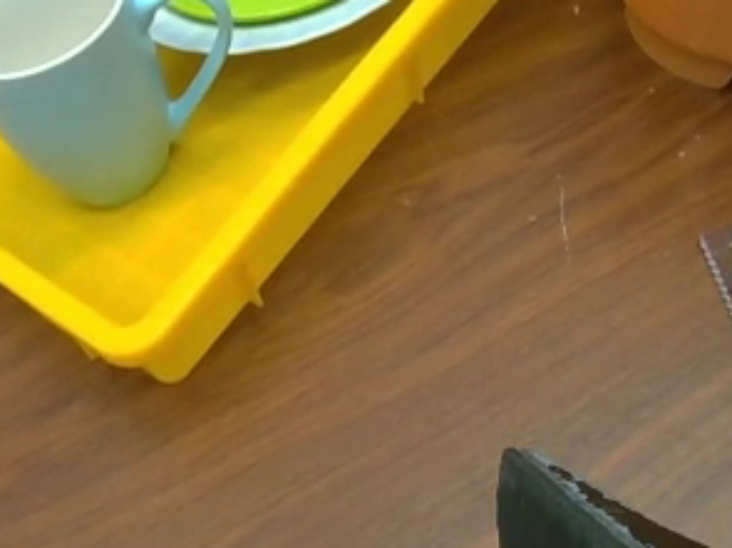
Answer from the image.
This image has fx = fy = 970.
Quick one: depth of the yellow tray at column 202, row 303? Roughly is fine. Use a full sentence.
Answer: The distance between the lens and the yellow tray at column 202, row 303 is 37 cm.
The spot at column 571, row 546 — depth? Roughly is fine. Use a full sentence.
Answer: In this image, the depth of the spot at column 571, row 546 is roughly 12 cm.
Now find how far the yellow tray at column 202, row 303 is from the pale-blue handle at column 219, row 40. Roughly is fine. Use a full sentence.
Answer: Measured point to point, the pale-blue handle at column 219, row 40 and the yellow tray at column 202, row 303 are 12 cm apart.
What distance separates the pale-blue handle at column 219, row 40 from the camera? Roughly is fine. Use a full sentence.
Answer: From where the picture was taken, the pale-blue handle at column 219, row 40 is about 41 cm away.
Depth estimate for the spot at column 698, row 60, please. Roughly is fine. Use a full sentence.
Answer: The camera sees the spot at column 698, row 60 at a depth of 43 cm.
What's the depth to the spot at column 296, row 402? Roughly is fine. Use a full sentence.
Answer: By my estimate, the spot at column 296, row 402 is 39 cm from the camera.
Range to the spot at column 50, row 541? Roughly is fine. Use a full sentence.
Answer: Looking through the camera, the spot at column 50, row 541 is about 37 cm away.
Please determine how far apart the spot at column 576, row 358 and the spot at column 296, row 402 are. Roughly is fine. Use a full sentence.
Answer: Taking depth into account, the spot at column 576, row 358 and the spot at column 296, row 402 are 11 cm apart.
